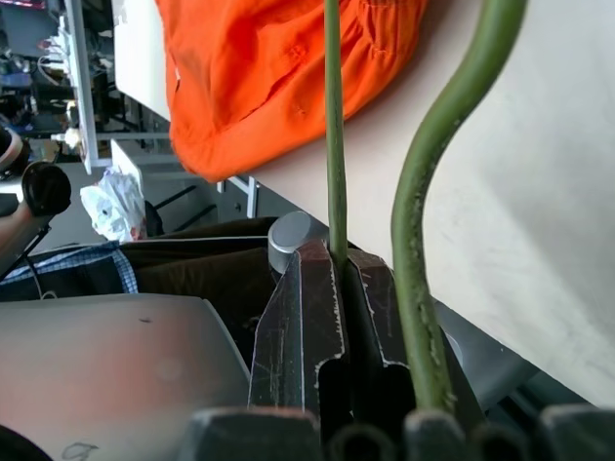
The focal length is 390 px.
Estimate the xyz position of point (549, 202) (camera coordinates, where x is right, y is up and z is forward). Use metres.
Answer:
(0.078, 0.009, 0.125)

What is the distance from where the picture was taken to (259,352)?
6.5 cm

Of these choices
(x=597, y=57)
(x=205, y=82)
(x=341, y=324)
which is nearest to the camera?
(x=341, y=324)

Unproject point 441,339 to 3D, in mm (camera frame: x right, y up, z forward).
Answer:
(19, -16, 56)

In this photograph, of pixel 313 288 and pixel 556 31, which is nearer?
pixel 313 288

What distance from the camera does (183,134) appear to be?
1.131ft

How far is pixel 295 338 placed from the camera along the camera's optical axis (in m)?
0.061

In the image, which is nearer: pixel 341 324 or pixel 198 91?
pixel 341 324

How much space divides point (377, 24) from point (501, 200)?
0.282ft

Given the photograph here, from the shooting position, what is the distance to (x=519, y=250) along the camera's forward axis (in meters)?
0.135

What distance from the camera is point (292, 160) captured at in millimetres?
237

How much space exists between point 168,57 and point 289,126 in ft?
0.695

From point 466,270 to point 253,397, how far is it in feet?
0.389

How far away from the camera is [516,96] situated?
12.6 centimetres

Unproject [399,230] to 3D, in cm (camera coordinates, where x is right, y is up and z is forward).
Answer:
(1.3, 0.0, 5.6)

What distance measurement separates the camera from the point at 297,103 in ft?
0.694

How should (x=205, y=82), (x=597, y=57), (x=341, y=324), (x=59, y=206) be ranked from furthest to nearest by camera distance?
(x=59, y=206) → (x=205, y=82) → (x=597, y=57) → (x=341, y=324)

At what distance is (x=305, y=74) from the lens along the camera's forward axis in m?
0.201

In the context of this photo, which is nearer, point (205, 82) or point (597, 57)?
point (597, 57)

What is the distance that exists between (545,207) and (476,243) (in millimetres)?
28

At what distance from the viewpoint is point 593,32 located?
107mm

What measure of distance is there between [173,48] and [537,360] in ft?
1.160

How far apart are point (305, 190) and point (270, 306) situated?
0.524 feet
